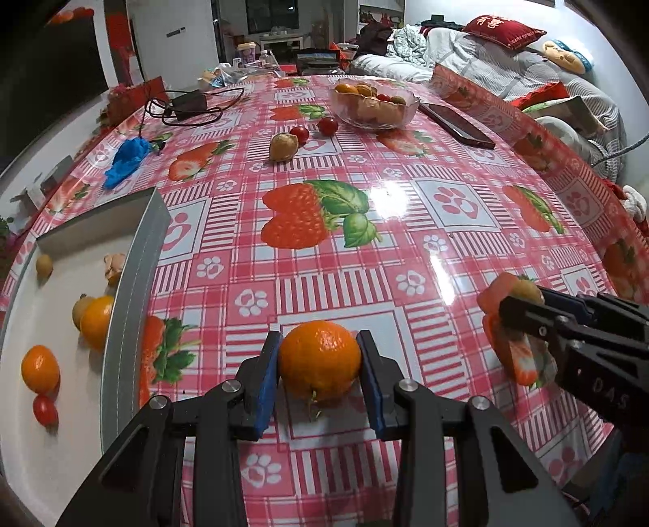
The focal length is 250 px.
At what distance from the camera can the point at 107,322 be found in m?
0.10

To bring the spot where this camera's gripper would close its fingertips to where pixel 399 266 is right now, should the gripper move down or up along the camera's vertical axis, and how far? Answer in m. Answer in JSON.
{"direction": "up", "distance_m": 0.041}

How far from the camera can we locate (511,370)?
4.27 inches

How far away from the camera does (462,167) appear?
0.23 m

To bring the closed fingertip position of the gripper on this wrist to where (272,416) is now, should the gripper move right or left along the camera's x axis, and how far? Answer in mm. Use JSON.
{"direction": "left", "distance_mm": 21}

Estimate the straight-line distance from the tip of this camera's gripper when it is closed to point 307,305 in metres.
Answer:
0.02

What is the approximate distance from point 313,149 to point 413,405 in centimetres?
24.9

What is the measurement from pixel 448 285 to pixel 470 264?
3.0 cm

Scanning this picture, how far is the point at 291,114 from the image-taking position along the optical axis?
0.31 metres

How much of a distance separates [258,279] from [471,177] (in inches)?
9.56

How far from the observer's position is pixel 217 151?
0.25 meters

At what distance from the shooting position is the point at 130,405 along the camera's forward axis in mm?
92

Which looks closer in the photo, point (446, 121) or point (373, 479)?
point (373, 479)

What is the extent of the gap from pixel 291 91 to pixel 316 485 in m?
0.57

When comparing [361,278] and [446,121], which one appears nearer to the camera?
[361,278]

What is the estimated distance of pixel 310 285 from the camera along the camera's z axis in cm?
14.6

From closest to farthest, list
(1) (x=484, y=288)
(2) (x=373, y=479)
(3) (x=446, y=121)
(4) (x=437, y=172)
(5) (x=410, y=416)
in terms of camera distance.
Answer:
(5) (x=410, y=416), (2) (x=373, y=479), (1) (x=484, y=288), (4) (x=437, y=172), (3) (x=446, y=121)

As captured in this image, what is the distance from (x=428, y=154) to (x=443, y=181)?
0.185 ft

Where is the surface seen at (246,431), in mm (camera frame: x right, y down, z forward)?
(-21, 46, 62)

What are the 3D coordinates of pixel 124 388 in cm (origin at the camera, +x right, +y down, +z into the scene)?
(-10.2, 5.9, 9.2)

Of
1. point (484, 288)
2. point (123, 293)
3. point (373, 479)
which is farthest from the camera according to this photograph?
point (484, 288)

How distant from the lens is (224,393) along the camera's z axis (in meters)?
0.07

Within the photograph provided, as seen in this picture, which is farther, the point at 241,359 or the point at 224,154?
the point at 224,154

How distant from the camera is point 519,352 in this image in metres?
0.11

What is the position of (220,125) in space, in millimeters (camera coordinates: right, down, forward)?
(-145, -224, 300)

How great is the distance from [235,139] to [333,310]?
0.26 meters

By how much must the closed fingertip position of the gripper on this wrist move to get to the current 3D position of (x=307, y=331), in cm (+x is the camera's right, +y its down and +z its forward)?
(-0.4, -1.3, -3.2)
